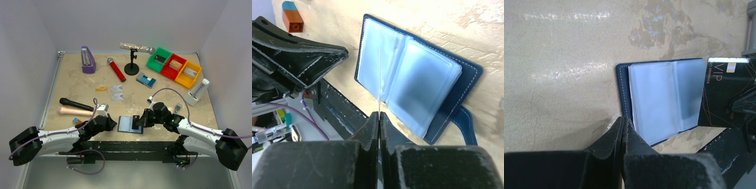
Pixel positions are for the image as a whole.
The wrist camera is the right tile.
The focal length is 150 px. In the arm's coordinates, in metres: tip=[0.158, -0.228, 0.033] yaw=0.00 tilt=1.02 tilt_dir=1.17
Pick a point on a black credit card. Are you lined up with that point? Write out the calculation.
Black credit card: at (724, 94)
Going straight down, the gripper lands at: (615, 119)
Offset right in the image: about 0.111 m
Offset up in the image: about 0.028 m
Image right, in the arm's axes = (cos(yaw), sin(yaw)) = (cos(0.00), sin(0.00)) = (1.000, 0.000)
Image up, in the arm's axes = (-sin(yaw), cos(yaw)) = (0.000, 1.000)
Move = offset right * image right + offset up * image up = 0.111 * (1.000, 0.000) + 0.028 * (0.000, 1.000) = (0.111, 0.028) m
New position = tip + move = (0.158, -0.228) + (0.111, 0.028) = (0.269, -0.200) m
Distance to move = sqrt(0.111^2 + 0.028^2) = 0.114 m
Lined up (within 0.02 m)? 0.114 >= 0.02, so no
